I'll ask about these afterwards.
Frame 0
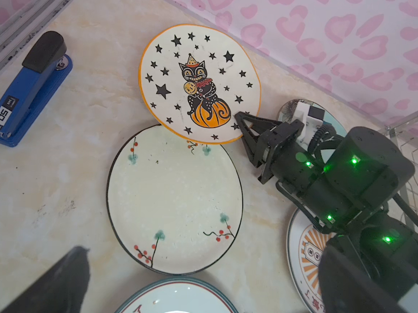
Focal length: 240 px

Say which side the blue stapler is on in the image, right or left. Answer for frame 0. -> left
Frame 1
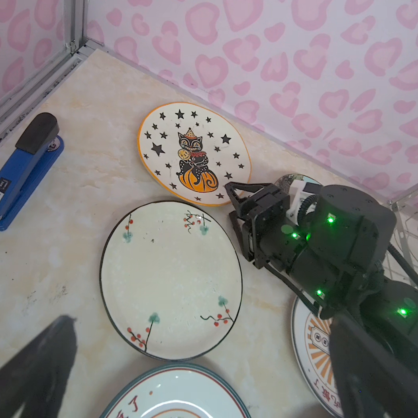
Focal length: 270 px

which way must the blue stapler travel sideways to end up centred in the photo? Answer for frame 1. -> right
